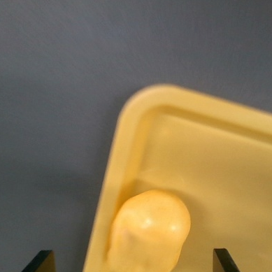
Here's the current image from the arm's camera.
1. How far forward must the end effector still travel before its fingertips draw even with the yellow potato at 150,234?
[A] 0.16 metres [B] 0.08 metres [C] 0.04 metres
[C] 0.04 metres
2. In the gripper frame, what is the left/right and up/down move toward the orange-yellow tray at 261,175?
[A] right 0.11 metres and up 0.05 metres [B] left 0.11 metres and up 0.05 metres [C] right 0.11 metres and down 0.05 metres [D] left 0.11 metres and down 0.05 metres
[A] right 0.11 metres and up 0.05 metres
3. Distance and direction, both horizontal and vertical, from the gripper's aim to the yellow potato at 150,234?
right 0.01 metres and up 0.00 metres
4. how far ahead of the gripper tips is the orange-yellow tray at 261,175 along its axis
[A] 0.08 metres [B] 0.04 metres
[A] 0.08 metres
